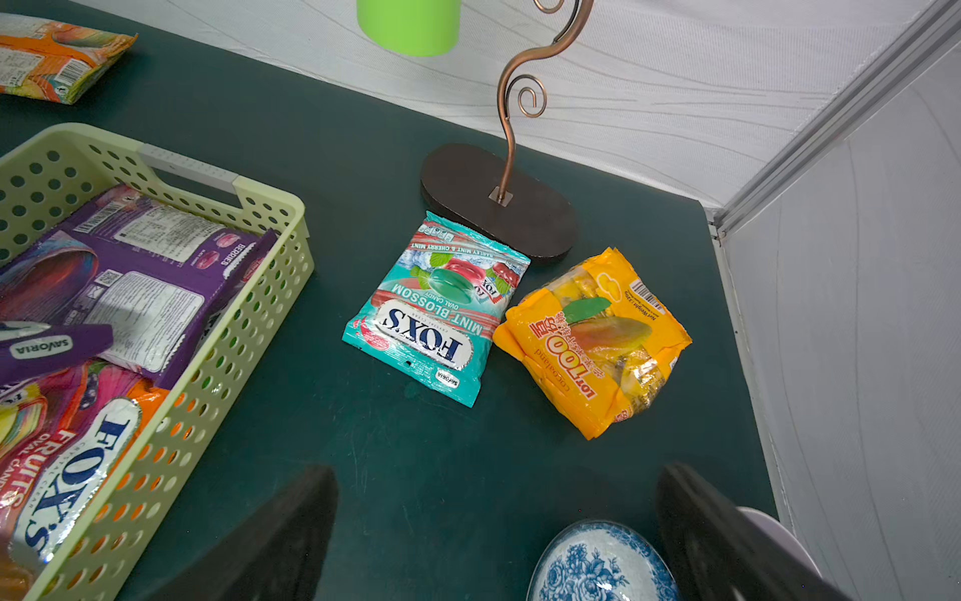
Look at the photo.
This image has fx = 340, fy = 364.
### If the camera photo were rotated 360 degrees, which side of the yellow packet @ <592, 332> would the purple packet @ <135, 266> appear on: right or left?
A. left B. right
A

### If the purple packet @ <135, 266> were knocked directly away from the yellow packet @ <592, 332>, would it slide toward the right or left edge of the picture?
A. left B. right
A

